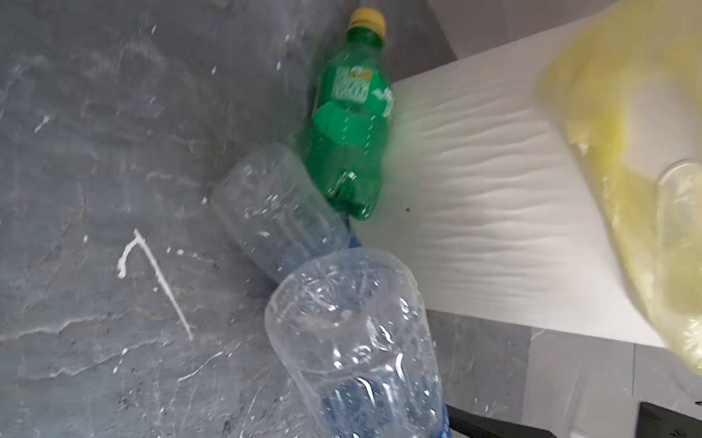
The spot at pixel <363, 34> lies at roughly 0.375 meters from the camera.
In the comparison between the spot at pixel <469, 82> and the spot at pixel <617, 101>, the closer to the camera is the spot at pixel <617, 101>.
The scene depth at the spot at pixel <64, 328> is 0.234 meters.
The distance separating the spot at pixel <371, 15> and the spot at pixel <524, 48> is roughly 0.127 meters.
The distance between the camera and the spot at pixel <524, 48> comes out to 0.329 meters.
